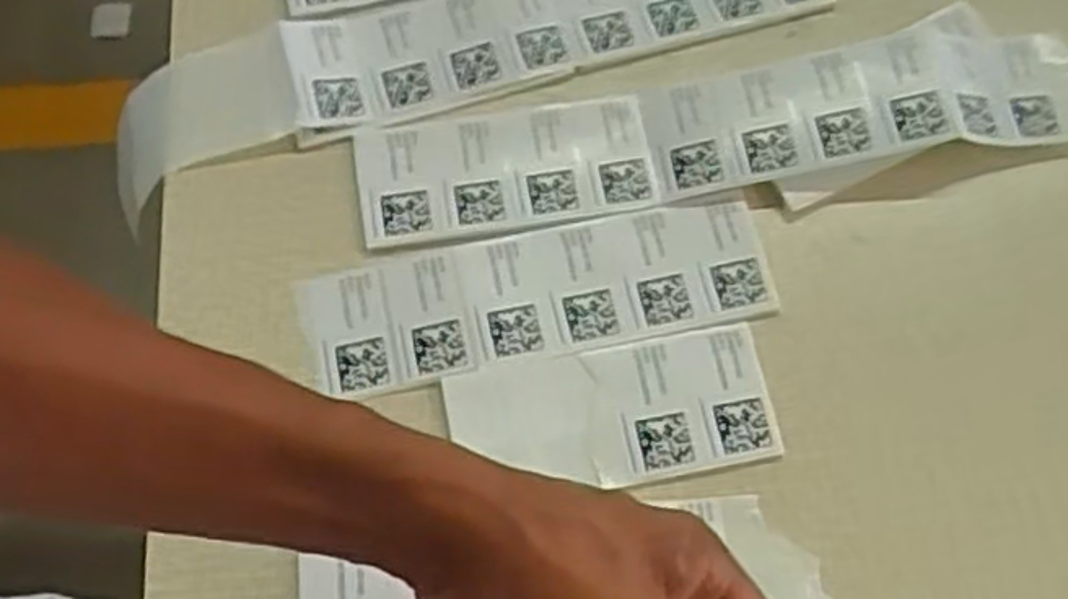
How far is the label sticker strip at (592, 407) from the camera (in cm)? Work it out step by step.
Opposite edges: (449, 436), (766, 384)
Physical size ≈ 15.1 cm
Size in the image = √((766 - 449)² + (436 - 384)²) = 321 px
Focal length ≈ 1010 px
Distance = focal length × physical size / size in the image = 1010 × 15.1 / 321 = 47.5 cm
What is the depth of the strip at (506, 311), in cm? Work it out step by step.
Opposite edges: (307, 342), (762, 247)
Physical size ≈ 22.8 cm
Size in the image = √((762 - 307)² + (342 - 247)²) = 465 px
Distance = focal length × physical size / size in the image = 1010 × 22.8 / 465 = 49.5 cm
